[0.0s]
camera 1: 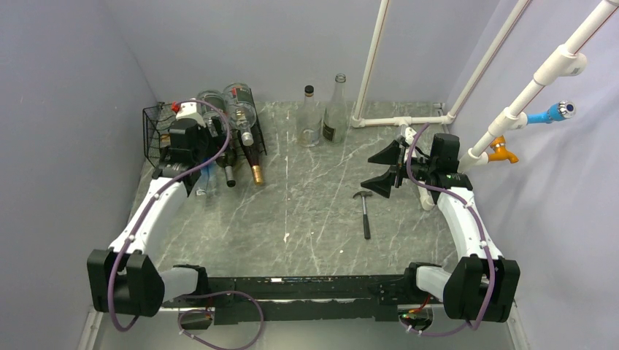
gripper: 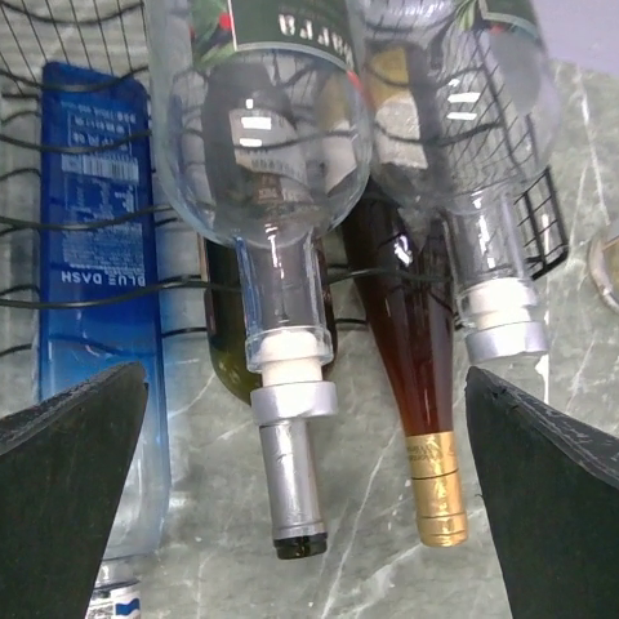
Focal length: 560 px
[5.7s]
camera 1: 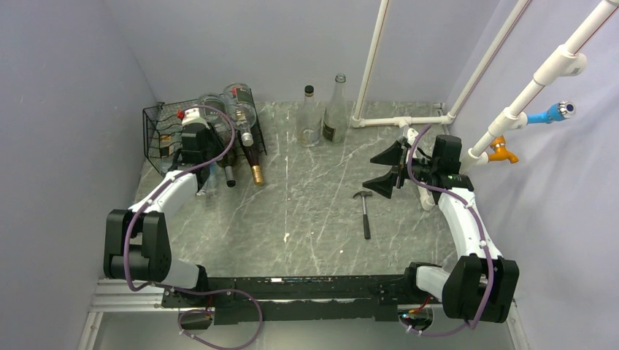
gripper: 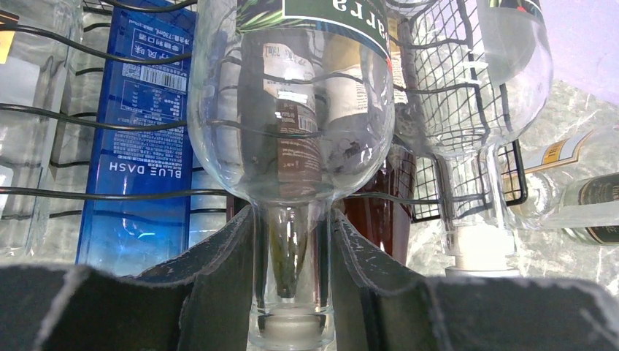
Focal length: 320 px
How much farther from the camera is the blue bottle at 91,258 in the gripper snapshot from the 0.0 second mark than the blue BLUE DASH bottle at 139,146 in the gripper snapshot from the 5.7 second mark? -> 91 millimetres.
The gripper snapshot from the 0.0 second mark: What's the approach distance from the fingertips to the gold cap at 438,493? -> 40 millimetres.
